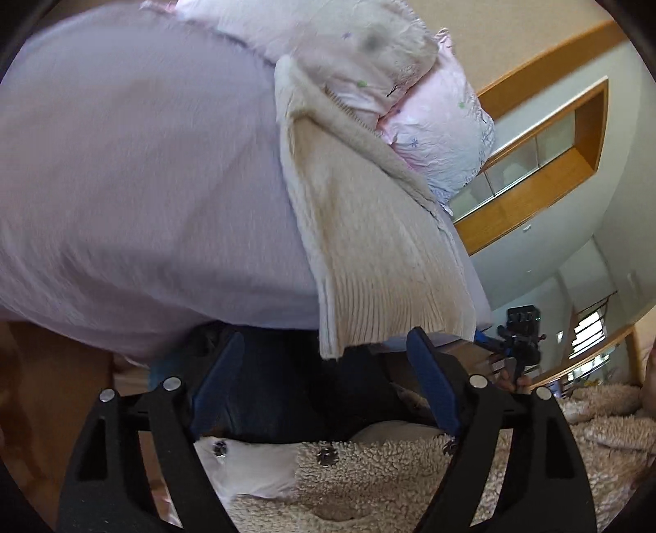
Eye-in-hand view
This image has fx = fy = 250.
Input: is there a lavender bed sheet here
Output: Yes
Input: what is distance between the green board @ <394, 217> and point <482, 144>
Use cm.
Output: I can't tell, because I don't see any green board.
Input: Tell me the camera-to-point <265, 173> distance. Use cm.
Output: 16.2 centimeters
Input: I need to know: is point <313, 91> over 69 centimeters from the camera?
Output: No
